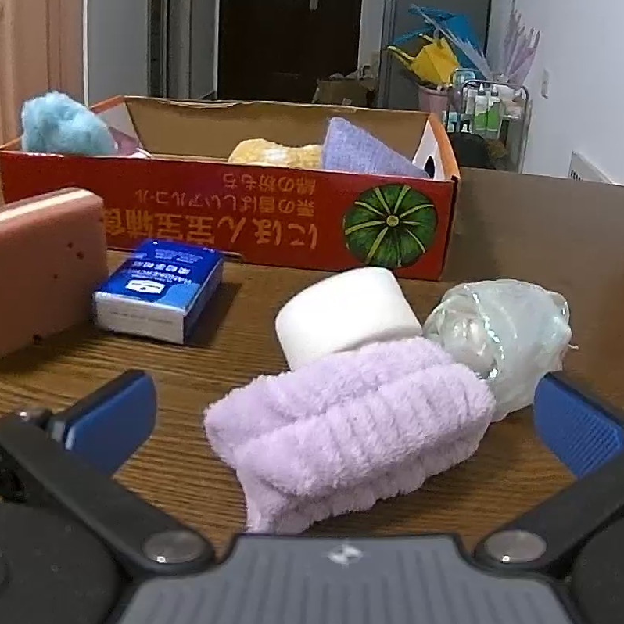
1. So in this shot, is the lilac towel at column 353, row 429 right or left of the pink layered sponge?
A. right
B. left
A
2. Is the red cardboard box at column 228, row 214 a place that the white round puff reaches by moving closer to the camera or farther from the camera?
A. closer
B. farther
B
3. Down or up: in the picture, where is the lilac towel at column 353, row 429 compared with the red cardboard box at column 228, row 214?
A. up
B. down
B
